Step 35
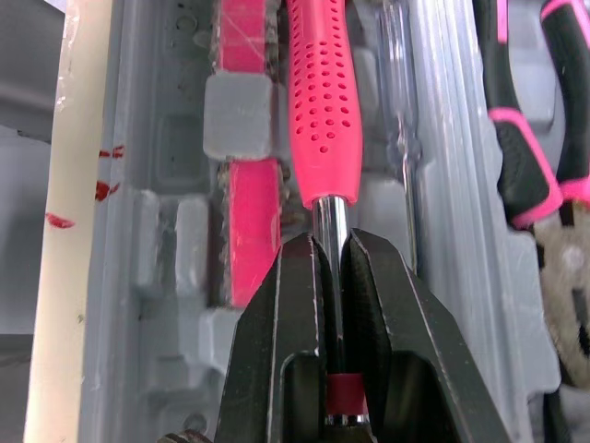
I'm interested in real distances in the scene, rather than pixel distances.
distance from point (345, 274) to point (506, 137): 8.9 centimetres
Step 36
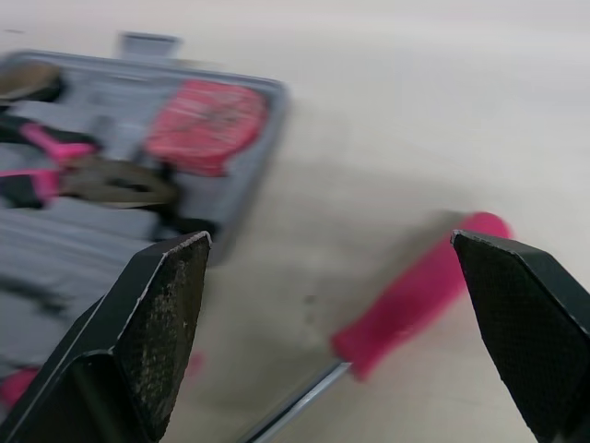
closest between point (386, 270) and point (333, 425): point (333, 425)
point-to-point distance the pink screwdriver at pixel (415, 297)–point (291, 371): 5.3 centimetres
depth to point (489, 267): 8.3 centimetres
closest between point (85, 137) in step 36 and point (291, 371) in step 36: point (291, 371) in step 36
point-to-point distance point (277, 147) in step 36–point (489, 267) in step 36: 14.2 centimetres
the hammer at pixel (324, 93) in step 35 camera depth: 10.9 centimetres
